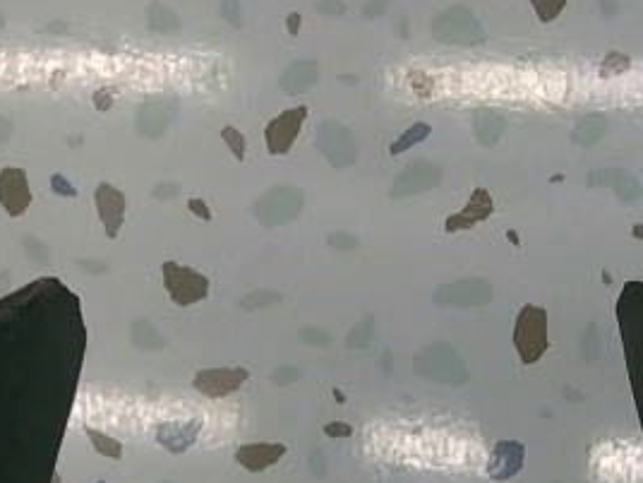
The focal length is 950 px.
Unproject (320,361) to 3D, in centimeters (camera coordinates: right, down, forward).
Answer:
(0.0, 4.3, 34.7)

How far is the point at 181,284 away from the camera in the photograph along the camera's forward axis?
1.171 ft

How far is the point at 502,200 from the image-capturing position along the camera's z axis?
32.9 centimetres

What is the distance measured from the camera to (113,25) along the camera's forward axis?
0.36 metres

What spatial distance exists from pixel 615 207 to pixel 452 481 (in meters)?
0.11

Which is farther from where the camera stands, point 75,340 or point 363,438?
point 363,438

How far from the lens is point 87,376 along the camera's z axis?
0.37m

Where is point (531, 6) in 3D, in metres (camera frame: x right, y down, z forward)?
(0.073, -0.082, 0.323)

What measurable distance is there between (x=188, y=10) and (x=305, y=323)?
0.405 feet

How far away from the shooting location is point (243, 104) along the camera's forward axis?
1.139 ft

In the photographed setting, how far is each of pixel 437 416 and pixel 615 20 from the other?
0.498 ft

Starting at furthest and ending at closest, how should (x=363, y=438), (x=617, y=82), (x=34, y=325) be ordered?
(x=363, y=438), (x=617, y=82), (x=34, y=325)

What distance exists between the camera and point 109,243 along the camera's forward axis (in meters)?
0.36

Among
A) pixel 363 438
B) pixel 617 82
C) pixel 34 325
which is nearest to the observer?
pixel 34 325

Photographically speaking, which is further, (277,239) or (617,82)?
(277,239)

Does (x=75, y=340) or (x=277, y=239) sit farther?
(x=277, y=239)

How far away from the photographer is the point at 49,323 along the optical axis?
13.7cm

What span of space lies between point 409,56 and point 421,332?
98 mm

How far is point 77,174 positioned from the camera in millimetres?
363

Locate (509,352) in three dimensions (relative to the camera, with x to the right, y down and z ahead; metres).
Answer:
(0.066, 0.038, 0.332)

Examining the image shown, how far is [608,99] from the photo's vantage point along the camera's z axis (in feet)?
1.05
